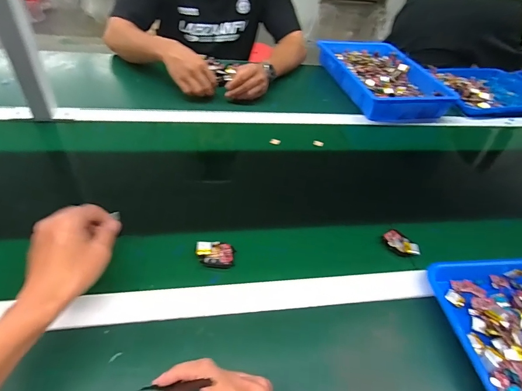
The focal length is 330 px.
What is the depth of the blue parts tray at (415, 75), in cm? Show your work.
Opposite edges: (322, 40), (424, 122)
Physical size: about 36.9 cm
Apparent size = sqrt((424 - 322)^2 + (122 - 40)^2) = 131 px
Distance from the camera = focal length * physical size / apparent size = 330 * 36.9 / 131 = 93.0 cm
